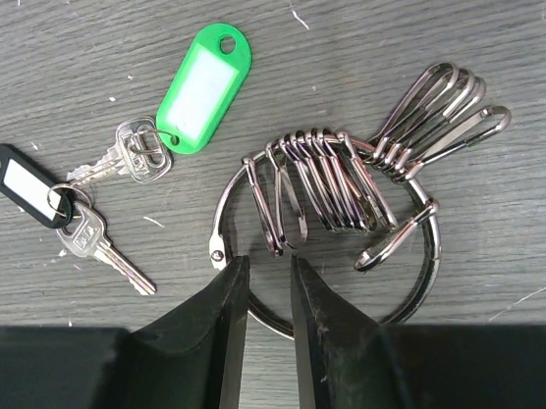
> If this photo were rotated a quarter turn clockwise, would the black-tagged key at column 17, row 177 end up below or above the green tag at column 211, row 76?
above
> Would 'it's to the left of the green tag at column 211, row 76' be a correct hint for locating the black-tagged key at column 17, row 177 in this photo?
yes
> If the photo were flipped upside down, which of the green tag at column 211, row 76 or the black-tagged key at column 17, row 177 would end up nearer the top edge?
the black-tagged key
